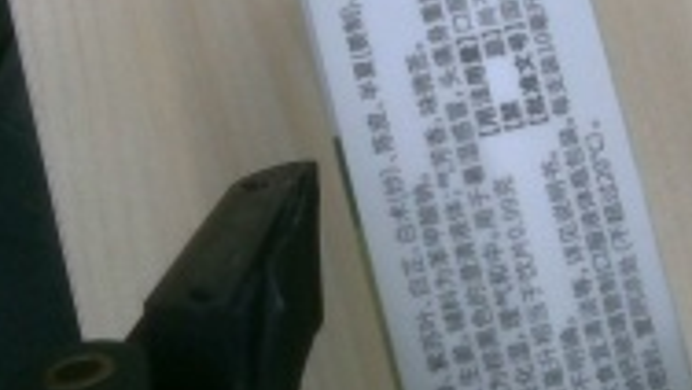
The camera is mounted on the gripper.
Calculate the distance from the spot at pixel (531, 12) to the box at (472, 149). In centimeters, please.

My estimate is 1.4 centimeters.

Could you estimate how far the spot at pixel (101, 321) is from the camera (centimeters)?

Estimated at 16.7 centimeters.

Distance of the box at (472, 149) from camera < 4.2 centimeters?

no

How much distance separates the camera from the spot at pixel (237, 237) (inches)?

About 3.3 inches from the camera.

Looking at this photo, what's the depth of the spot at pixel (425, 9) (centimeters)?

7.5 centimeters, roughly.

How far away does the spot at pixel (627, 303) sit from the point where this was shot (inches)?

It's about 2.9 inches away.

